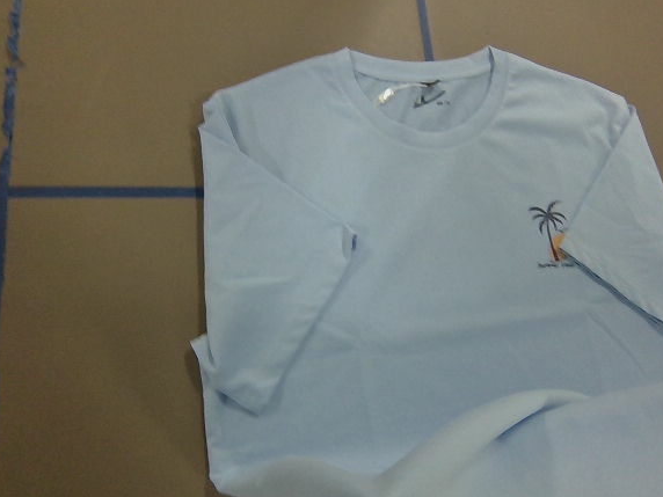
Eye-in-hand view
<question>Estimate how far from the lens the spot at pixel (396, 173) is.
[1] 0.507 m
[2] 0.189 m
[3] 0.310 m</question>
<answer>1</answer>
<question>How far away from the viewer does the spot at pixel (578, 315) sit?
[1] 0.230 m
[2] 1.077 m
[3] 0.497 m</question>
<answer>3</answer>
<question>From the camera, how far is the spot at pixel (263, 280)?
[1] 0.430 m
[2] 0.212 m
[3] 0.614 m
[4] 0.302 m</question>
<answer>1</answer>
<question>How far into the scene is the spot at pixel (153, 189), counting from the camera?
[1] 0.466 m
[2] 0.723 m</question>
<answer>1</answer>
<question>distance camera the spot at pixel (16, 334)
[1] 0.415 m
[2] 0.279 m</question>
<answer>1</answer>
